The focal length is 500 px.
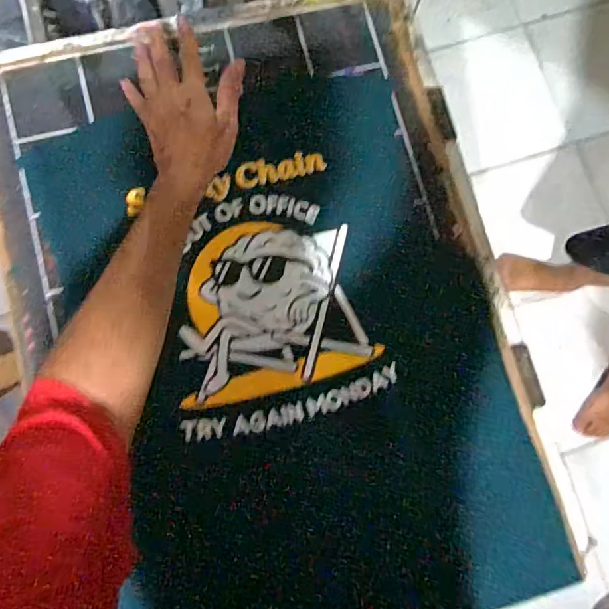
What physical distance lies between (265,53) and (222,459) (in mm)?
534

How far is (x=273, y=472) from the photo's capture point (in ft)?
2.029

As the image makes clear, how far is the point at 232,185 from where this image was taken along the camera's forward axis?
24.99 inches

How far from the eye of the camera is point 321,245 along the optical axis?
653 mm

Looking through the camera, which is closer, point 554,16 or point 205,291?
point 205,291

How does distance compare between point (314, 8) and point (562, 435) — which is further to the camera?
point (562, 435)

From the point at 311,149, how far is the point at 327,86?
96 mm

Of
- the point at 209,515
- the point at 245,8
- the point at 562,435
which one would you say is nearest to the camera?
the point at 209,515

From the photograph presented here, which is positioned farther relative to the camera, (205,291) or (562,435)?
(562,435)

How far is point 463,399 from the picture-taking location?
0.678 meters

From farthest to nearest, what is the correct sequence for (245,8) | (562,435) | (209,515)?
(562,435) → (245,8) → (209,515)

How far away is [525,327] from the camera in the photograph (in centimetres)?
153.1

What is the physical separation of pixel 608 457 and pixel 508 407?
1.020 metres

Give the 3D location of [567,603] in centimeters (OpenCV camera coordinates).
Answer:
(65.4, 75.5, 144.6)

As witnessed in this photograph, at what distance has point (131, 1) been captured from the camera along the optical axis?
0.840 metres

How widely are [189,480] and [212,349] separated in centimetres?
15.4

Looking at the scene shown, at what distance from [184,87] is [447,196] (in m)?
0.385

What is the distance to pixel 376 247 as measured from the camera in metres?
0.669

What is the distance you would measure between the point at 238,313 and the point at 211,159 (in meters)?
0.221

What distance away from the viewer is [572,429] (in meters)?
1.492

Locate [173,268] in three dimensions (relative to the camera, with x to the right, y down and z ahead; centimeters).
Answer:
(-11.9, -3.3, 43.2)

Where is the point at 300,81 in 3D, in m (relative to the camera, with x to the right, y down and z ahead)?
(-0.009, -0.308, 0.669)

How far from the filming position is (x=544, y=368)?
4.937ft
